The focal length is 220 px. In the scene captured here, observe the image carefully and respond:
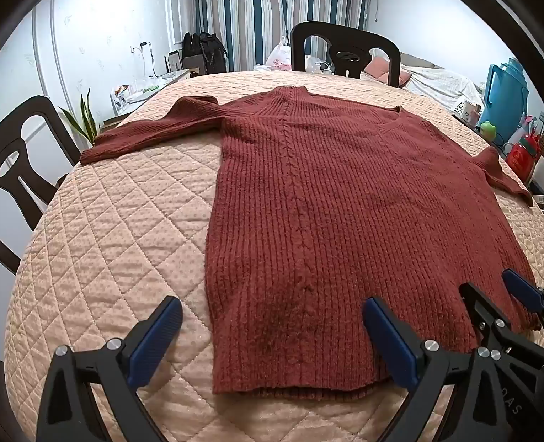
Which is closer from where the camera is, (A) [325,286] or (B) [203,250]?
(A) [325,286]

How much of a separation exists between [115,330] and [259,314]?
0.091 meters

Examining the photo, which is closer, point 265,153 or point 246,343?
point 246,343

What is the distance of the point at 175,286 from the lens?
11.6 cm

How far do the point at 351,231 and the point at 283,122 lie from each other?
154mm

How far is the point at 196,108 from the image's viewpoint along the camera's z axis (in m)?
0.234

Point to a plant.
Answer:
(91,131)

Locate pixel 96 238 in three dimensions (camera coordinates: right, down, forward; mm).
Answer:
(-144, 11, 136)

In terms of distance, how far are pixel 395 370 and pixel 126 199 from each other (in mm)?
222

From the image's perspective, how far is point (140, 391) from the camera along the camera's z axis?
0.238ft

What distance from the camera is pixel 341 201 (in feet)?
0.494

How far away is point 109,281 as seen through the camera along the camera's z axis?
0.113 m

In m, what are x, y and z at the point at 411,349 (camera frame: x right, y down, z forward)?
(0.053, 0.047, 0.059)

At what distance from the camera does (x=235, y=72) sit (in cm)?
49.0

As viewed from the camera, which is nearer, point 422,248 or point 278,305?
point 278,305

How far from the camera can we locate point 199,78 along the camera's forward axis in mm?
473

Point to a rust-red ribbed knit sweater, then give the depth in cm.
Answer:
(346, 210), 14.5 cm

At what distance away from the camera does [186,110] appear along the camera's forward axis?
0.238 metres

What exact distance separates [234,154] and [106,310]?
0.158m
